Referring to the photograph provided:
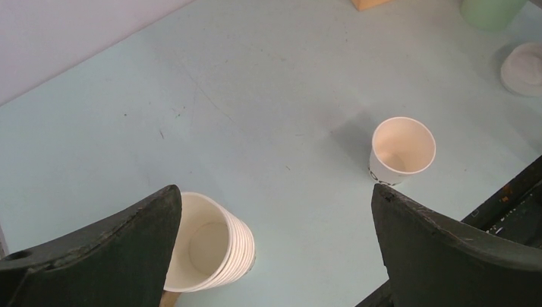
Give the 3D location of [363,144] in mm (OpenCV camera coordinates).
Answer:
(165, -17, 578)

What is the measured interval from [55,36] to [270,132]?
46.5 cm

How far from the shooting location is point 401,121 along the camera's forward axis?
1.554 feet

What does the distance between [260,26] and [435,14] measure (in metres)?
0.37

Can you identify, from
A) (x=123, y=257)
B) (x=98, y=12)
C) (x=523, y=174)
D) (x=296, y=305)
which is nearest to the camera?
(x=123, y=257)

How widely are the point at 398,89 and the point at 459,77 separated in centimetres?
12.1

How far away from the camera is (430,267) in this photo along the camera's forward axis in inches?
3.56

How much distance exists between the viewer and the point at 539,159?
0.54m

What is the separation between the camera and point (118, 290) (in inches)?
3.64

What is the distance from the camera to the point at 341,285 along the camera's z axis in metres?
0.49

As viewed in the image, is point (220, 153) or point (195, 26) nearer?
point (220, 153)

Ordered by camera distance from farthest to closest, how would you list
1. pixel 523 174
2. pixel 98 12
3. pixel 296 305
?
1. pixel 98 12
2. pixel 523 174
3. pixel 296 305

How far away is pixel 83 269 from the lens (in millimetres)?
76

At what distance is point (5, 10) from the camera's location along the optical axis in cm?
56.8

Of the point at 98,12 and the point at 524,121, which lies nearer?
the point at 524,121

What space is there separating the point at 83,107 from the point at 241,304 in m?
0.49

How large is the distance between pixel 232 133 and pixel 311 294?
30.8 cm

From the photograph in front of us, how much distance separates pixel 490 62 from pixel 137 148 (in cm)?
69.7

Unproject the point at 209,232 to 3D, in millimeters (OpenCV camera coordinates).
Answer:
(-77, 99, 408)

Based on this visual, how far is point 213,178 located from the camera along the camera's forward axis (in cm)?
58.0

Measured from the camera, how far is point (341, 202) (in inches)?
21.34

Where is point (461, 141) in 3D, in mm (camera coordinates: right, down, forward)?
(336, -21, 561)
